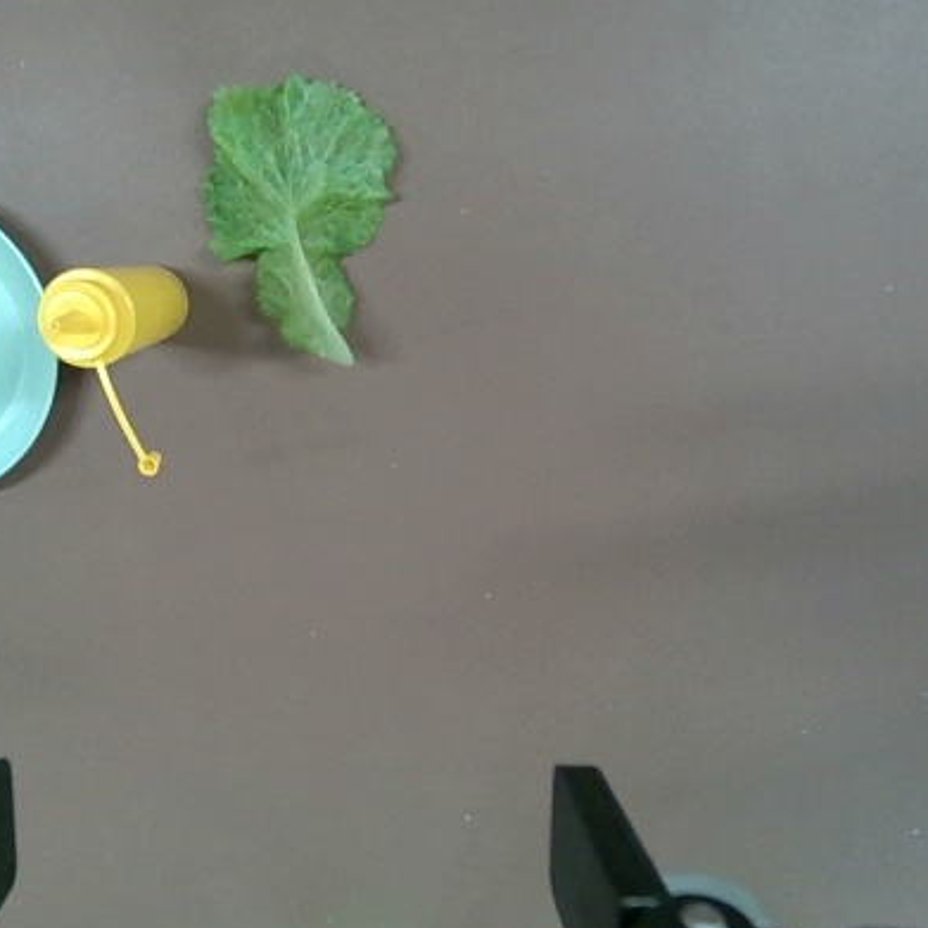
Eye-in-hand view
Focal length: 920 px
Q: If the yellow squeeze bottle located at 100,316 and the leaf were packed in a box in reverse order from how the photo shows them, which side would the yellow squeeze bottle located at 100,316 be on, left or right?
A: right
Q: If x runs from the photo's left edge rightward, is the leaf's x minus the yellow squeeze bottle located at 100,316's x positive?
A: yes
